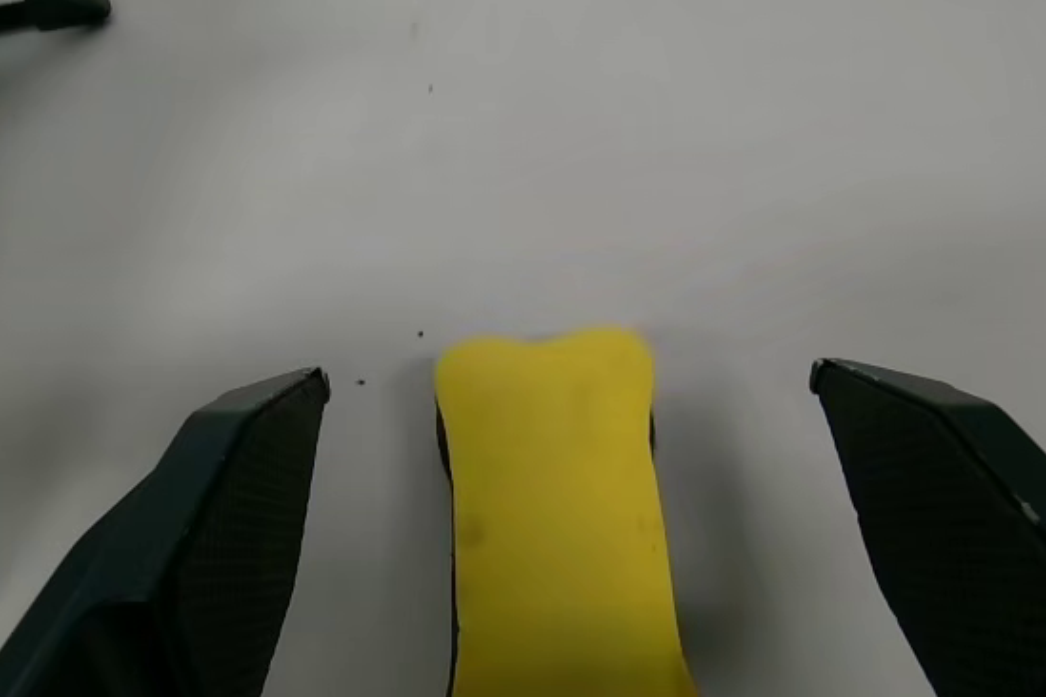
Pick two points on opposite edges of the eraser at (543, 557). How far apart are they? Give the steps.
True span: about 3.0 cm
Opposite edges: (452, 559), (667, 555)
Apparent span = sqrt((667 - 452)^2 + (559 - 555)^2) = 215 px
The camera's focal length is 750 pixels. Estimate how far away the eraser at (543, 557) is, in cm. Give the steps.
Depth = focal length * true span / apparent span = 750 * 3.0 / 215 = 10.5 cm
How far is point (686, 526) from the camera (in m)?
0.125
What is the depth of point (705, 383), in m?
0.136
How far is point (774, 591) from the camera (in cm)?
11.7
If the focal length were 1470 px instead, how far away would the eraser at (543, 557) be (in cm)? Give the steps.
Depth = focal length * true span / apparent span = 1470 * 3.0 / 215 = 20.5 cm
